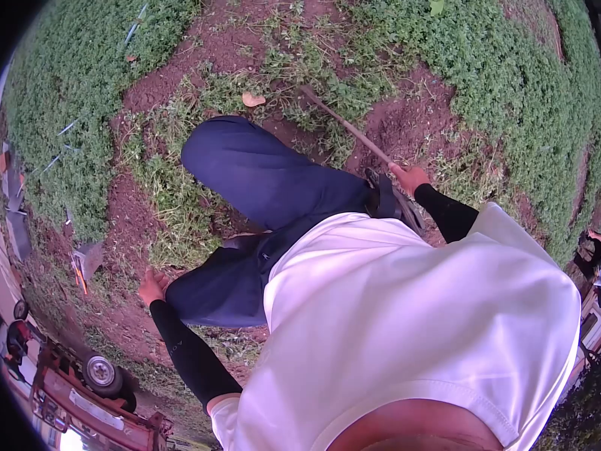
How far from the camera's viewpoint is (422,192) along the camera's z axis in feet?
1.591

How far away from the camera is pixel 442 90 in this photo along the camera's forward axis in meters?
0.690

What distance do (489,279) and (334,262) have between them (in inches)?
7.89

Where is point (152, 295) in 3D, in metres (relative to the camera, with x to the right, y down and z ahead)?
(-0.367, 0.170, 0.460)

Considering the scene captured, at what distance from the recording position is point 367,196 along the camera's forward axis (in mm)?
454

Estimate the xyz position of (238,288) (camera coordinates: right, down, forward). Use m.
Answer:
(-0.142, 0.143, 0.499)

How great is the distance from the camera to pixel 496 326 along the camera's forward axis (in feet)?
0.340

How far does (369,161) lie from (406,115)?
23.7cm

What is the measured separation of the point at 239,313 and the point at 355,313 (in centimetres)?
37.1

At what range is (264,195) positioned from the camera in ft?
1.336

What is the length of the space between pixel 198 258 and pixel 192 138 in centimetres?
64.8

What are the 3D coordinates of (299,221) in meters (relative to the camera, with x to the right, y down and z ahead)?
(-0.002, -0.007, 0.413)

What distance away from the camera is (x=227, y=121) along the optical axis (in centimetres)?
36.1

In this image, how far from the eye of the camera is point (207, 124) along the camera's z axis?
0.358 m

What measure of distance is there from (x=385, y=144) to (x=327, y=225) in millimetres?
524

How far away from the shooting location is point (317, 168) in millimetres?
416

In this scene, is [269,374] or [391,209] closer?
[269,374]

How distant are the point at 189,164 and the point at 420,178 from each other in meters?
0.533

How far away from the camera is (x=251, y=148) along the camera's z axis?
349mm
